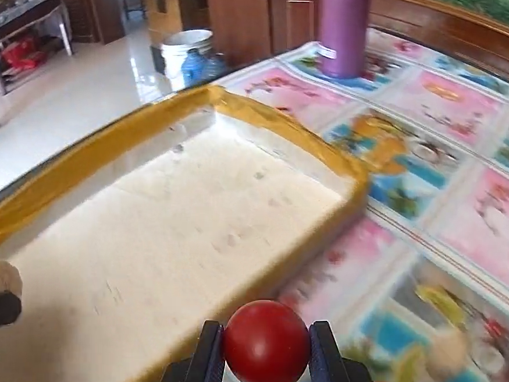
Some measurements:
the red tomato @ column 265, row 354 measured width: 3.0 cm
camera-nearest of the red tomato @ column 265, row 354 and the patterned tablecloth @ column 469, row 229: the red tomato
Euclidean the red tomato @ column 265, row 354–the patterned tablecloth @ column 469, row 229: 22.1 cm
